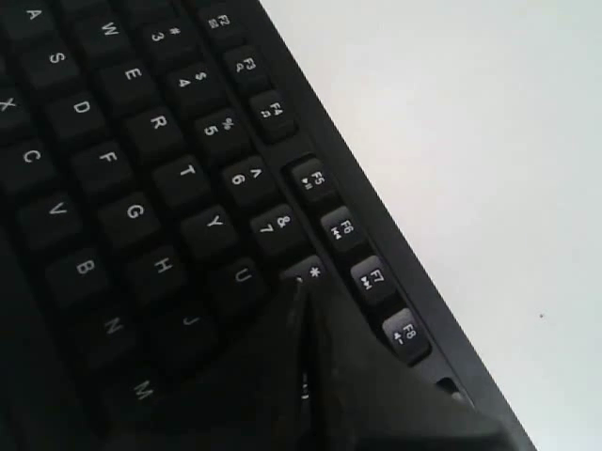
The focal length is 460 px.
State whether the keyboard at (181, 176) appears left or right of the gripper. Use a full sentence.
Relative to the end effector, the keyboard at (181, 176) falls on the left.
Q: Based on the wrist camera image, which vertical direction must the end effector shift to point directly at the keyboard at (181, 176)? Use a full sentence.
In the camera picture, the jaws need to travel toward the keyboard at (181, 176) by going up.
Is the keyboard at (181, 176) beyond where the jaws end up after a 0.7 inches advance along their pointing direction? (yes/no)
Yes
